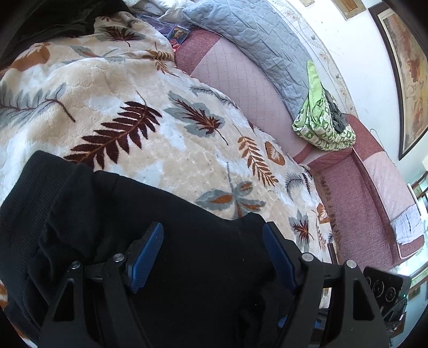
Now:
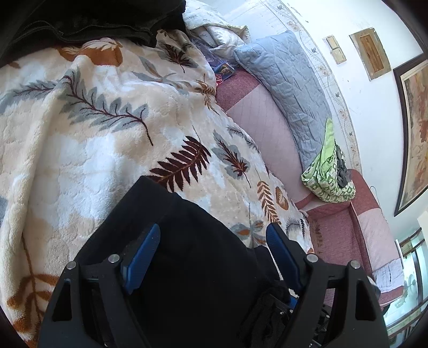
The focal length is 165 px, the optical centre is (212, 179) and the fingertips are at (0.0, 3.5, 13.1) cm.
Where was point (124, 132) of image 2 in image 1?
[37, 118]
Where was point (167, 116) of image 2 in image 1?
[92, 87]
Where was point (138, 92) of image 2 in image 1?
[58, 76]
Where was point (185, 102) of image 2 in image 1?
[120, 68]
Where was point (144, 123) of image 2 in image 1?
[59, 101]
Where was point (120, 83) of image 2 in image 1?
[45, 76]
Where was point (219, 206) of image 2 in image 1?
[178, 172]
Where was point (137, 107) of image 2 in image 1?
[54, 90]
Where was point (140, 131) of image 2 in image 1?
[54, 110]
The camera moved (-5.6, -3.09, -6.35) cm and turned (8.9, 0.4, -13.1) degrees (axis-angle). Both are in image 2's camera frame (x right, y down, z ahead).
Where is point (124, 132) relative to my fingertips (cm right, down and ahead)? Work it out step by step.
Same point in image 1: (37, 118)
Lens distortion: too large to triangulate
Depth by eye: about 15.1 cm
Right of the camera: about -9.3 cm
Down from the camera: about -5.0 cm
From the fingertips = (right, down, depth) - fingertips = (-9.3, -5.0, 15.1) - (0.0, 3.5, 13.1) = (-9.3, -8.5, 2.0) cm
Would the fingertips close on that exact spot? no
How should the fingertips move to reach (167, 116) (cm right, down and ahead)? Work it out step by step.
Same point in image 1: (92, 87)
Lens distortion: too large to triangulate
Depth by eye: about 21.5 cm
Right of the camera: about -6.4 cm
Down from the camera: about -8.9 cm
From the fingertips = (right, down, depth) - fingertips = (-6.4, -8.9, 21.5) - (0.0, 3.5, 13.1) = (-6.4, -12.4, 8.4) cm
Would the fingertips close on that exact spot? no
